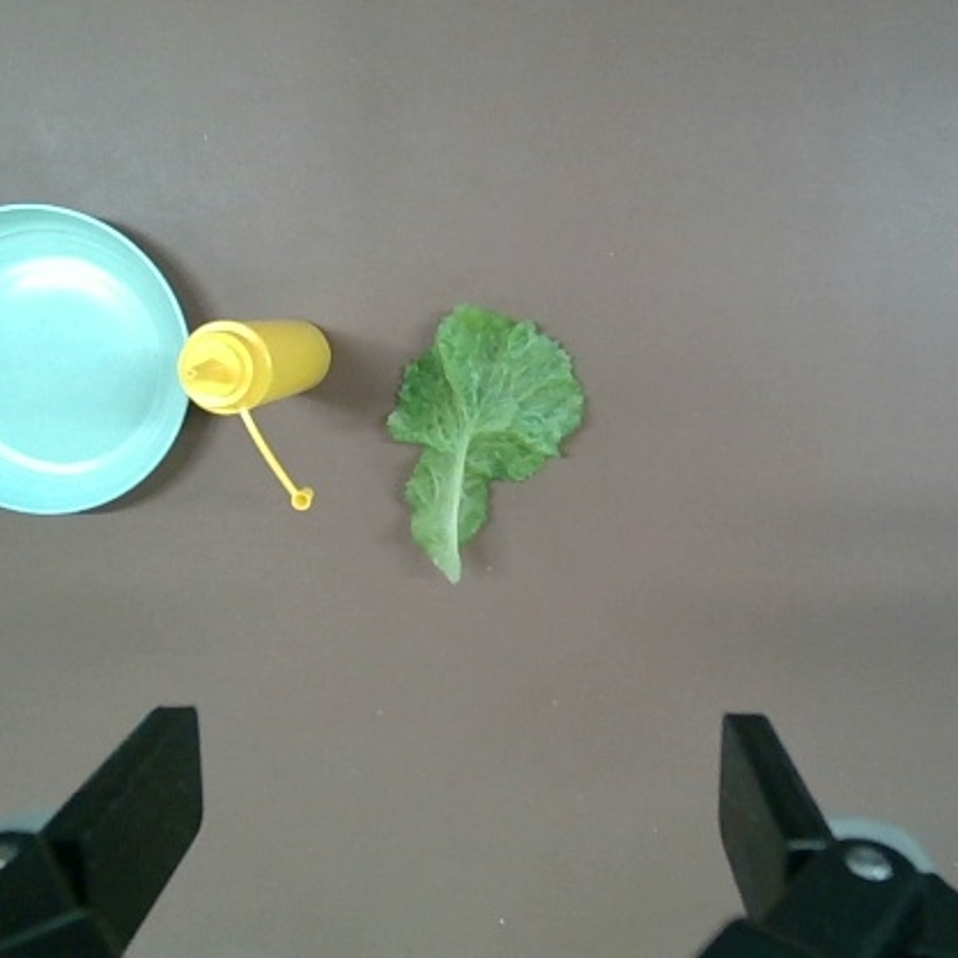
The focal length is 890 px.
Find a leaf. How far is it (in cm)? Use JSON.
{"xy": [492, 393], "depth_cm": 57.1}
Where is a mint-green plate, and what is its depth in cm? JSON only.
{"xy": [33, 331], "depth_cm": 58.0}
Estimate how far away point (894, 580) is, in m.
0.598
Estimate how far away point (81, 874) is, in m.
0.113
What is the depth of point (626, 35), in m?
0.558
